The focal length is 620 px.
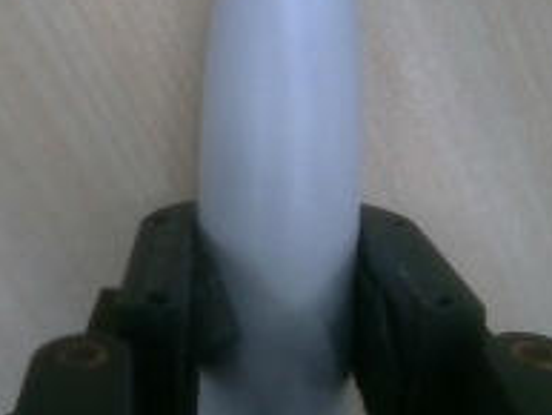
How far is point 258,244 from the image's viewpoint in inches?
3.23

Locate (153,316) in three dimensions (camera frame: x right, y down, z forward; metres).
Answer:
(-0.014, 0.012, 0.070)

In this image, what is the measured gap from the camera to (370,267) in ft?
0.280

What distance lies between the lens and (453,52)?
0.366 feet

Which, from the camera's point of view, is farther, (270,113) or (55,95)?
(55,95)

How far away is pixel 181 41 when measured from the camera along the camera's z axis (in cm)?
10.5

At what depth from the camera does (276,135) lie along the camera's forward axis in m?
0.081

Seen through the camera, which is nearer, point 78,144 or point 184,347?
point 184,347

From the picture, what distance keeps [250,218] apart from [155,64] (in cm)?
3.9

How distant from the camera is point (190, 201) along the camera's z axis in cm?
10.9

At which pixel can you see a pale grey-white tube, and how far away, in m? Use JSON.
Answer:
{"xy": [281, 170], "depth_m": 0.081}

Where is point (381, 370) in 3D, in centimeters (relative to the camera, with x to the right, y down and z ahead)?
(1.3, 2.1, 8.0)

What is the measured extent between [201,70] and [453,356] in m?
0.062

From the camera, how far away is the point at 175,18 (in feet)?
0.341

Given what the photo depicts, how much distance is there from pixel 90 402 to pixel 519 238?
0.088m

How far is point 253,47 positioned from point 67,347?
1.72 inches

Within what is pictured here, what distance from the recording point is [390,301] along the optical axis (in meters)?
0.080
